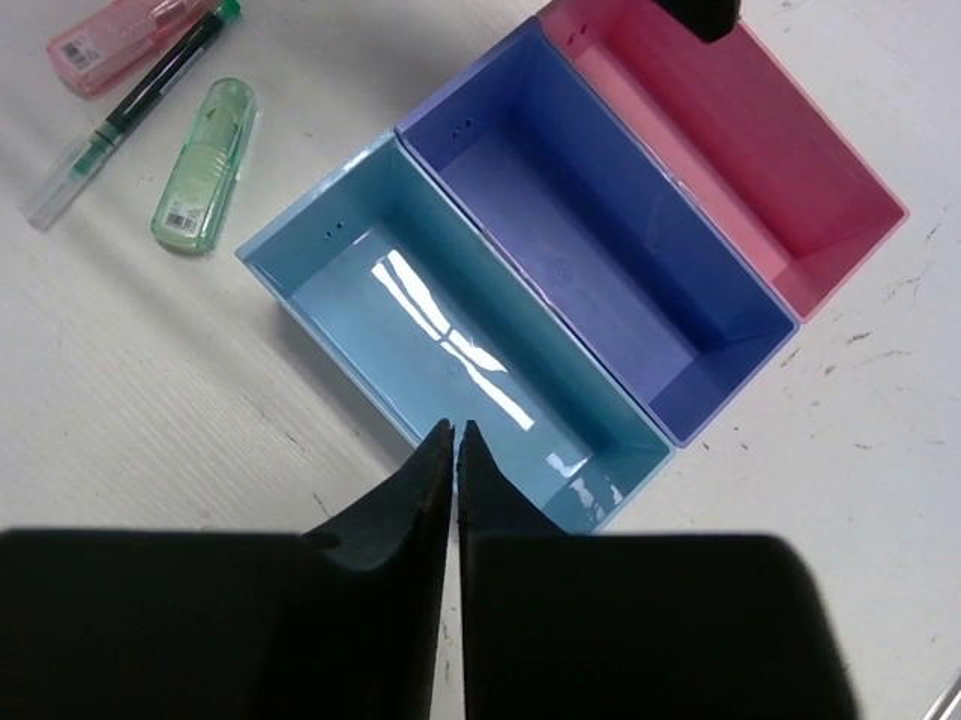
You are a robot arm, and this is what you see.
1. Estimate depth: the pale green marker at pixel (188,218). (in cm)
26.7
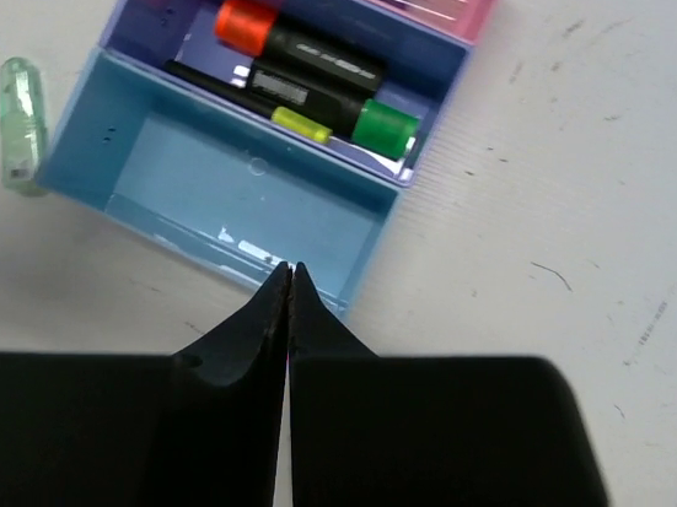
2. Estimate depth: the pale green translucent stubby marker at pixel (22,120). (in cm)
29.9
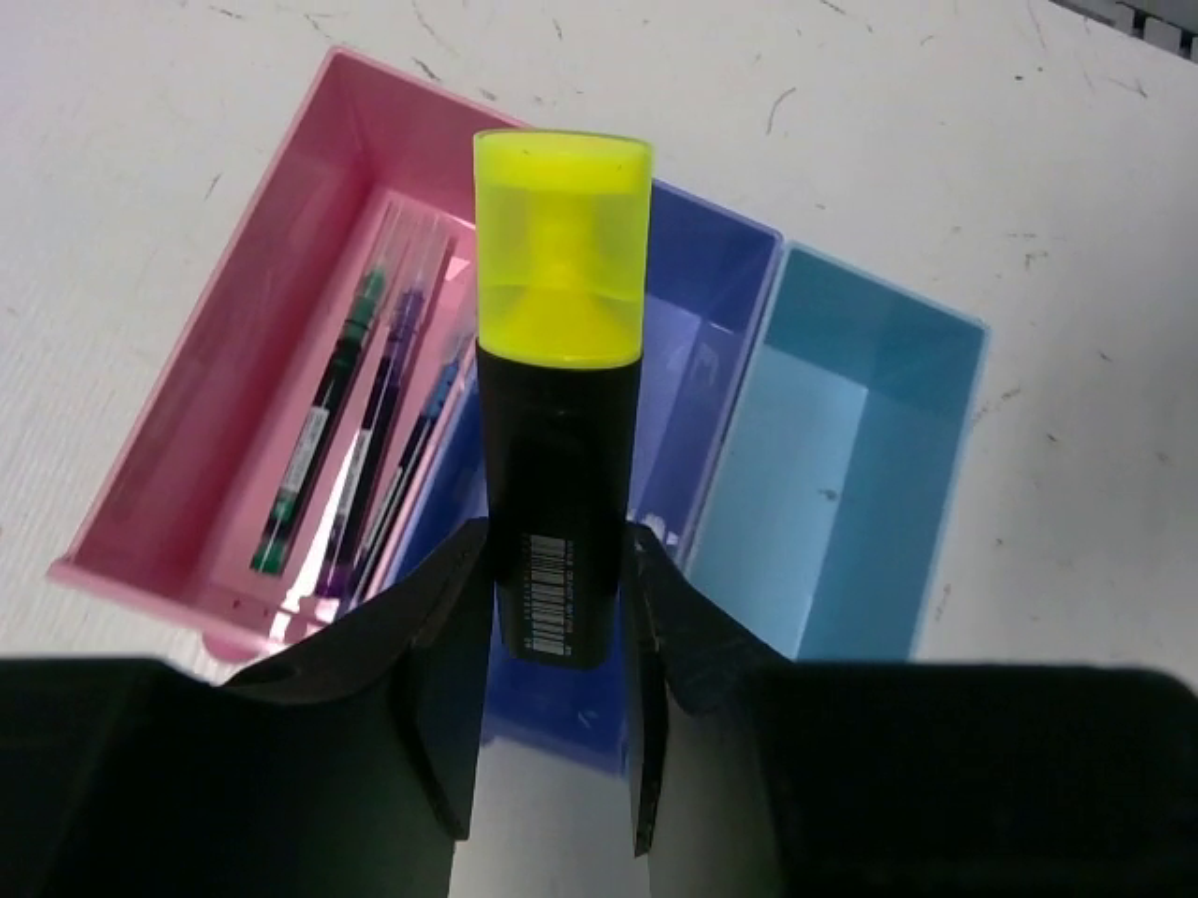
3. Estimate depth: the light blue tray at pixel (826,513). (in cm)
28.8
